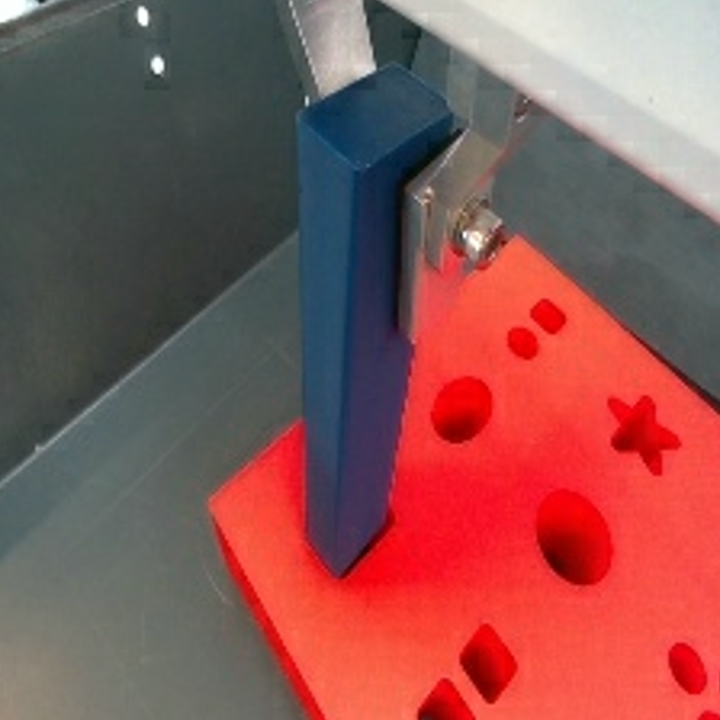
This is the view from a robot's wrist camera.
In camera coordinates, point (x=683, y=319) has a depth of 33 centimetres.
Going straight from point (x=287, y=416) to point (x=62, y=464) covers 13 centimetres.
The depth of point (x=586, y=570) is 24 centimetres.
The photo places point (x=486, y=101) at a depth of 10 centimetres.
Point (x=621, y=17) is at a depth of 7 centimetres.
In this image, the depth of point (x=287, y=416) is roughly 31 centimetres.
The range from the camera to point (x=339, y=30) is 12 centimetres.
